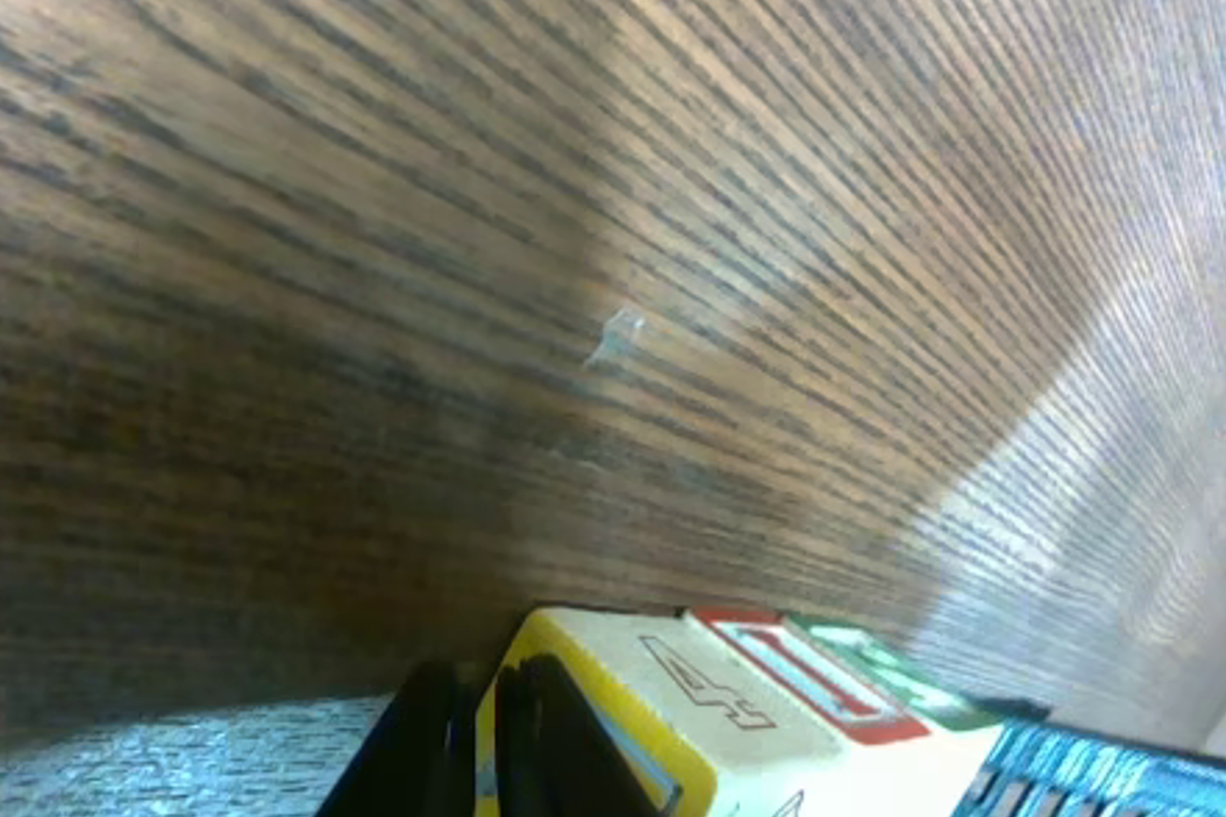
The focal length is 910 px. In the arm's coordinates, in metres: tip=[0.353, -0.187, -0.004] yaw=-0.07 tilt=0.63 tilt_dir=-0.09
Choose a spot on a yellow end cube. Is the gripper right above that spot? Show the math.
Yellow end cube: at (649, 715)
Where the gripper would land: (439, 651)
Gap right in the picture ≈ 0.012 m
Gap up in the picture ≈ 0.001 m
Picture right, in the arm's axes = (cos(yaw), sin(yaw)) = (cos(-0.07), sin(-0.07)) = (0.998, -0.070)
Picture up, in the arm's axes = (-sin(yaw), cos(yaw)) = (0.070, 0.998)
Move = gap right · picture right + gap up · picture up = 0.012 · (0.998, -0.070) + 0.001 · (0.070, 0.998) = (0.012, 0.000) m
Goal = tip + move = (0.353, -0.187) + (0.012, 0.000) = (0.365, -0.187) m
Length of the move = √(0.012² + 0.000²) = 0.012 m
Lined up (within 0.02 m)? 0.012 < 0.02, so yes
